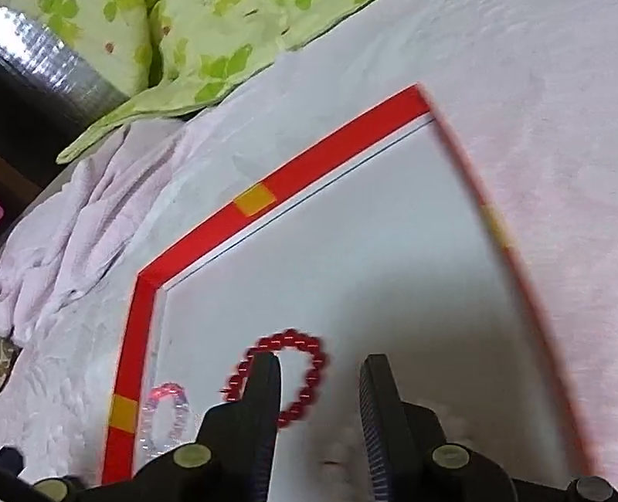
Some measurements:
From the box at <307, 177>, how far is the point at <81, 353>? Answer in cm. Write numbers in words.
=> Thirty-one centimetres.
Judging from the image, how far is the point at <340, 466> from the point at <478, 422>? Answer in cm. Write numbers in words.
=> Seven centimetres.
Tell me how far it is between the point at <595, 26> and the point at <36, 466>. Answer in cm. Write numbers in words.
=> Sixty-one centimetres.
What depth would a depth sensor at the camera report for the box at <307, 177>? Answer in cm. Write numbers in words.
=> Thirty-two centimetres.
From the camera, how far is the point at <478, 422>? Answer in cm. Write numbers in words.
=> Seventeen centimetres.
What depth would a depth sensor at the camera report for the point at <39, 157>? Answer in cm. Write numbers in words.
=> Ninety-six centimetres.
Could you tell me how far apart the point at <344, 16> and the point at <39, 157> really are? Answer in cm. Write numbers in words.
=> Eighty-one centimetres.
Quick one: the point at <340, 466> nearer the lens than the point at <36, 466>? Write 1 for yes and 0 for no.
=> 1
